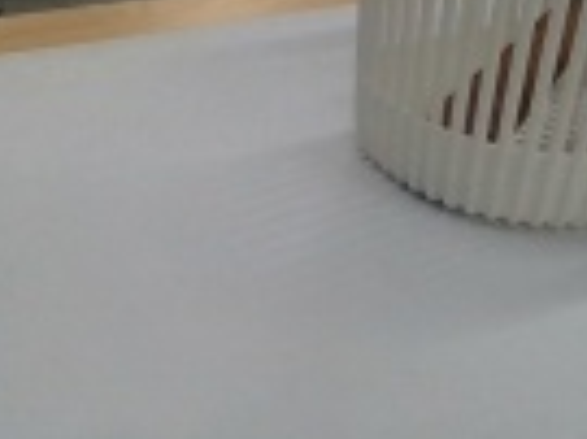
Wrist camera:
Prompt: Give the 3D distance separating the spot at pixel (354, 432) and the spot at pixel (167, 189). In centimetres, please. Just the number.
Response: 12.4

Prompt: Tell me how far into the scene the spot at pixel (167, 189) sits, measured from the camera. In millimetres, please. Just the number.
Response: 323

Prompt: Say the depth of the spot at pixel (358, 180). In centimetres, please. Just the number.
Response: 33.5

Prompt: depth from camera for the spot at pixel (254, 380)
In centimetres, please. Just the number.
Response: 24.8

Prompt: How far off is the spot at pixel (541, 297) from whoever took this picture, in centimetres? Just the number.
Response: 28.4

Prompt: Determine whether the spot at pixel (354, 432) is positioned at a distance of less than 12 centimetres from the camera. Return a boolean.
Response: false

